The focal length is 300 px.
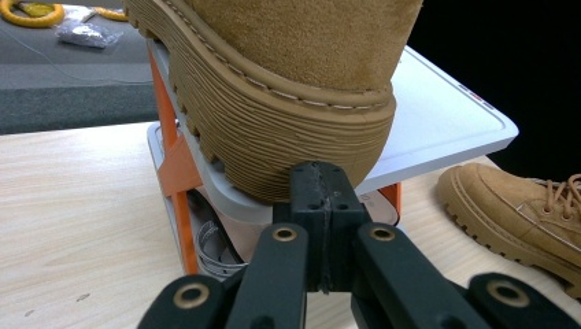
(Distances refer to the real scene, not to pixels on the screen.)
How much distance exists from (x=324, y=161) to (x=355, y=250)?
42 millimetres

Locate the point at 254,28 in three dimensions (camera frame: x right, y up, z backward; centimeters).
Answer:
(-1.3, 5.0, -10.9)

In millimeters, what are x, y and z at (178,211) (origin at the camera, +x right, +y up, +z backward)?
(-84, -35, -225)

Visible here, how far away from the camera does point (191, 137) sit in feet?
0.48

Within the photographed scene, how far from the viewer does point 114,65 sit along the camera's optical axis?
1.49 metres

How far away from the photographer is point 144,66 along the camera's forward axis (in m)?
1.55

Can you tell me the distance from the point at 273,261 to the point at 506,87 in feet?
3.83

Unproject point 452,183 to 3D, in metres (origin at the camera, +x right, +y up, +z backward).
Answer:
(0.210, -0.023, -0.383)

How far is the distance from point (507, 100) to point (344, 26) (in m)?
1.10

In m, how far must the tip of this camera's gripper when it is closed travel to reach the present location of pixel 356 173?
0.03

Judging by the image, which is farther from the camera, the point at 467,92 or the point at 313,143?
the point at 467,92

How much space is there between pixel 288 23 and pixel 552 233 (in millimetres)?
388

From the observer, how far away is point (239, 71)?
11.4 centimetres

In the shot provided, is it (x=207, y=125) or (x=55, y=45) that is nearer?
(x=207, y=125)

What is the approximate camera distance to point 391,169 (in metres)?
0.16

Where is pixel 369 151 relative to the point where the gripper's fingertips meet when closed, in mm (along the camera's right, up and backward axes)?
(23, 13, -8)

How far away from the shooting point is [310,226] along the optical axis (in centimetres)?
7.9

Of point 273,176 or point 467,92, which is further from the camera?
point 467,92

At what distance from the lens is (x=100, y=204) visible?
0.29m

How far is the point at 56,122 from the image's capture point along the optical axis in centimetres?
114.5

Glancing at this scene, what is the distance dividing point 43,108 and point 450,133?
148.2 centimetres

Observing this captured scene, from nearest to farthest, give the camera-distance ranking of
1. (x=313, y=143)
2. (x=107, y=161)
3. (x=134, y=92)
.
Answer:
(x=313, y=143) < (x=107, y=161) < (x=134, y=92)

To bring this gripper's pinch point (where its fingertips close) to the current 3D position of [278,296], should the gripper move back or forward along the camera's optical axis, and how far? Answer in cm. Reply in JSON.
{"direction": "back", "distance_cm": 6.0}

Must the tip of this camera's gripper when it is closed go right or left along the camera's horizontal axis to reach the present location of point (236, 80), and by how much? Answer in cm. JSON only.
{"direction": "left", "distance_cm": 3.0}

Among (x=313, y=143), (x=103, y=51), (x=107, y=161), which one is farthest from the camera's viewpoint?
(x=103, y=51)

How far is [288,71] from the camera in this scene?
0.11 m
